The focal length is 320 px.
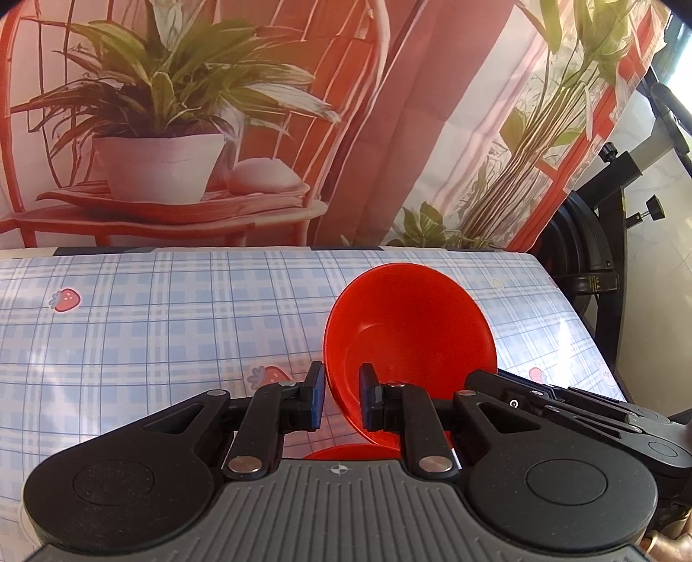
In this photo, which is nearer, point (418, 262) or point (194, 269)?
point (194, 269)

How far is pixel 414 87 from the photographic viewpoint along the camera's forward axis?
300mm

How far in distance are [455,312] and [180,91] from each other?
29.8 centimetres

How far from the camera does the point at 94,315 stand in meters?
0.195

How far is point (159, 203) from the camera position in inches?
12.34

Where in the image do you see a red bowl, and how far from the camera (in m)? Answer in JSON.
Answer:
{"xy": [411, 342], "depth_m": 0.210}

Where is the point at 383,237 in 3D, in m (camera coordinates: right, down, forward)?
(0.070, -0.086, 0.508)

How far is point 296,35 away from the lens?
22.1 cm

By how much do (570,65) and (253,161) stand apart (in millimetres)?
462

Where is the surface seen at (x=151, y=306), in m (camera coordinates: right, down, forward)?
(-0.144, 0.011, 0.218)

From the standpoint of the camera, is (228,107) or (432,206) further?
(432,206)

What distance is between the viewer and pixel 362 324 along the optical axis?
20.0cm

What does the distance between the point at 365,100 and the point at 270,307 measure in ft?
0.778

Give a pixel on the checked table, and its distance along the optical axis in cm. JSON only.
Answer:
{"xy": [173, 320], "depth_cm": 21.8}

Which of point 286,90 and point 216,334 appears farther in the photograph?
point 286,90

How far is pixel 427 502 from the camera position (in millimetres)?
48

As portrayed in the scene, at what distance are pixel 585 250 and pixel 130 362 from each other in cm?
83.0

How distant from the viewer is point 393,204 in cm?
45.6

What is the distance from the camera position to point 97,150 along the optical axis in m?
0.235
